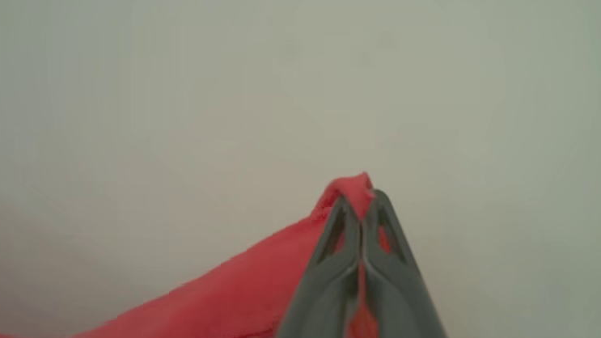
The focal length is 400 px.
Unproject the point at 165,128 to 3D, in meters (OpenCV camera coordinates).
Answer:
(-0.076, -0.023, 0.248)

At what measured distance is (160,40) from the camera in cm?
21.5

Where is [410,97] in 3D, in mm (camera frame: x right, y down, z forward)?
(52, -34, 183)

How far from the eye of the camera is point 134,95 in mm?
241

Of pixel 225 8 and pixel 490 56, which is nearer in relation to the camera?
pixel 490 56

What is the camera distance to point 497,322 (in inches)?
8.73

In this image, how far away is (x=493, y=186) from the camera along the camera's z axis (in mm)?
182

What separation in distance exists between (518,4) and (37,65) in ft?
0.88

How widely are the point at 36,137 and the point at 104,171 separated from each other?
5.4 cm

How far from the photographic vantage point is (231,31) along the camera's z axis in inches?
7.93

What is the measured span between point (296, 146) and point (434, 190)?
0.07 m

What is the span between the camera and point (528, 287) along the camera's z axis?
0.20 metres

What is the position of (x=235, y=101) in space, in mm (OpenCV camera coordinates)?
(-32, -34, 213)

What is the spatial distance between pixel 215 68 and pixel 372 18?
8.1 cm

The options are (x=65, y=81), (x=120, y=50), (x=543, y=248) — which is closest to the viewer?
(x=543, y=248)

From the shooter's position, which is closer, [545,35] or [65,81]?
[545,35]

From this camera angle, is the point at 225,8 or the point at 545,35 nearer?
the point at 545,35

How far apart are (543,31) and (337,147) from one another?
0.354 ft

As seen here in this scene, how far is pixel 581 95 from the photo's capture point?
159 millimetres

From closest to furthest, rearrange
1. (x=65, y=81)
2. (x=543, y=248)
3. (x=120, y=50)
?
(x=543, y=248) → (x=120, y=50) → (x=65, y=81)

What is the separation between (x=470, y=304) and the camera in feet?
0.71

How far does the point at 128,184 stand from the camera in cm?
32.4

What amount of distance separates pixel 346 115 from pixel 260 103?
44mm
